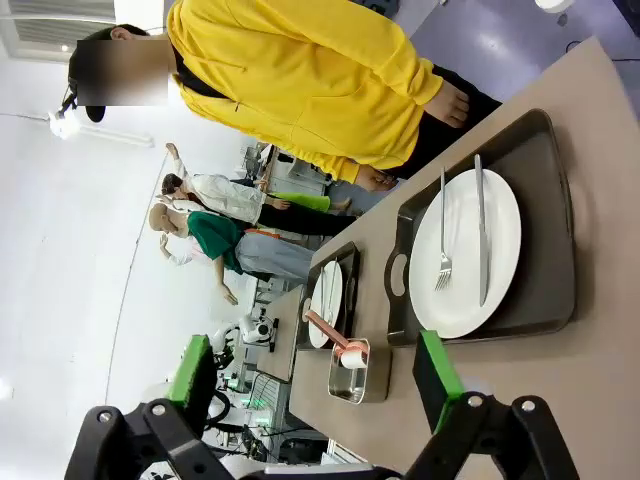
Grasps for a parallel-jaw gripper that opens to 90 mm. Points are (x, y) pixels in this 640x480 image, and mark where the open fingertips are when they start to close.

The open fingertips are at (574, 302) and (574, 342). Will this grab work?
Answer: No

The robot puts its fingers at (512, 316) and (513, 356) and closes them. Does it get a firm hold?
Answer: Yes

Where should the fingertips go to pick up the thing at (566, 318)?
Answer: [[519, 323], [521, 347]]

